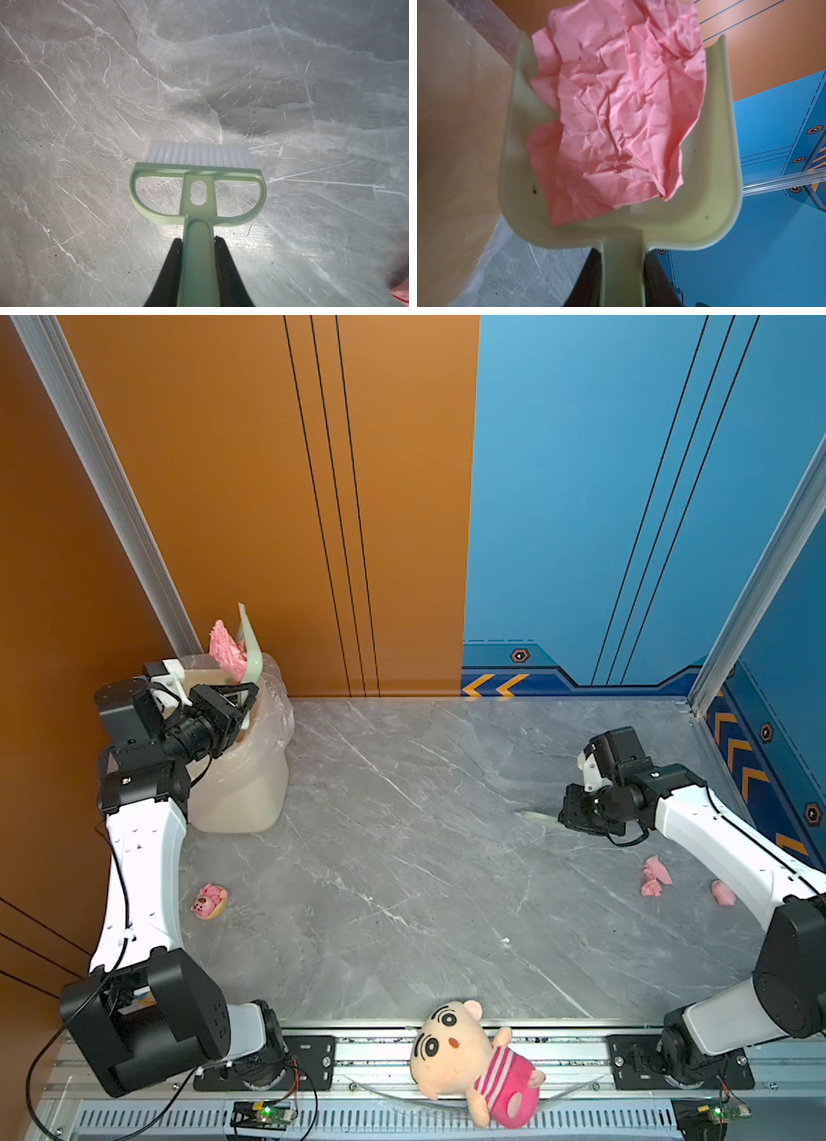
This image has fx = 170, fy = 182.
The range from the camera to the spot at (780,158) is 715 mm.
Measured from the camera, the spot at (555,291) is 440 mm away.
The crumpled pink paper scrap at (617,106) sits 75 mm from the camera.
The spot at (594,128) and the crumpled pink paper scrap at (617,106) sit about 14 mm from each other.
